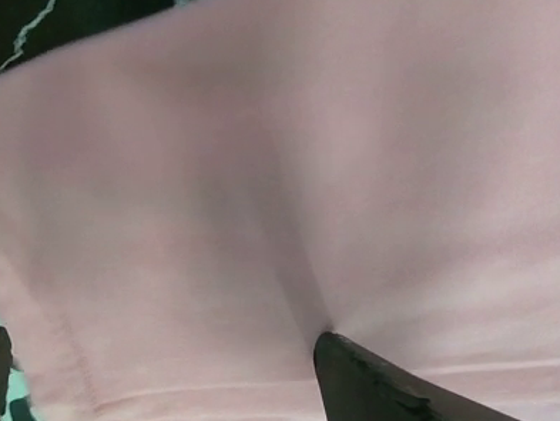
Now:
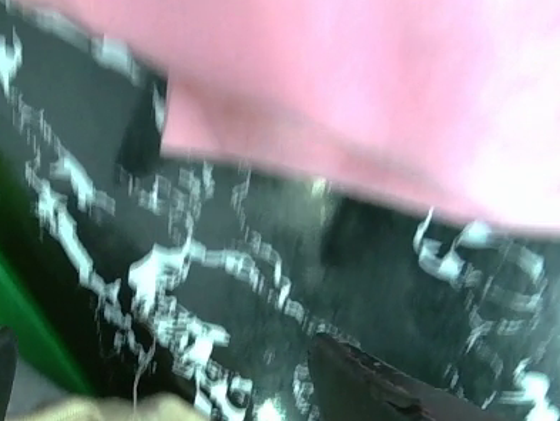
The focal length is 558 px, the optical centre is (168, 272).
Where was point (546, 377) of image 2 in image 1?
out of view
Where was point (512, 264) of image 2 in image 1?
out of view
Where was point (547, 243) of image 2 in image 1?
out of view
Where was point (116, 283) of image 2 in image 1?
out of view
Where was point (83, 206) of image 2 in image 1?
out of view
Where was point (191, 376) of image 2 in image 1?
out of view
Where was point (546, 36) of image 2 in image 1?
out of view
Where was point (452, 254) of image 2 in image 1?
out of view
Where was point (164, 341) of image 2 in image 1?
out of view
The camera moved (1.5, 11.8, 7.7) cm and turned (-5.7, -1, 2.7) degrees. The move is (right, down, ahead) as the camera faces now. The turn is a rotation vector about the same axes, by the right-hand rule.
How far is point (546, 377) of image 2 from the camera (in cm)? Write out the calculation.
Match in image 1: out of view, so can't triangulate
Depth ≈ 16.8 cm
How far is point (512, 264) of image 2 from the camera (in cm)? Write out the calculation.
Match in image 1: out of view, so can't triangulate
Depth ≈ 14.8 cm
